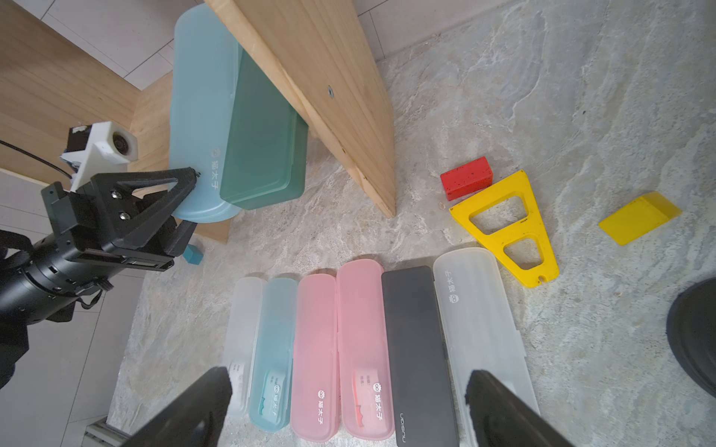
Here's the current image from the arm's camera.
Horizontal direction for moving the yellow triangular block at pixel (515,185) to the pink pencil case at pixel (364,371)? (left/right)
left

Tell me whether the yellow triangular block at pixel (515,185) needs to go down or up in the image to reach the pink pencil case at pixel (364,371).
down

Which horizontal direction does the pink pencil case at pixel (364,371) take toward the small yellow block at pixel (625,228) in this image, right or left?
right

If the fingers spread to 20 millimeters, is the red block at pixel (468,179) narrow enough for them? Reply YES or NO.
NO

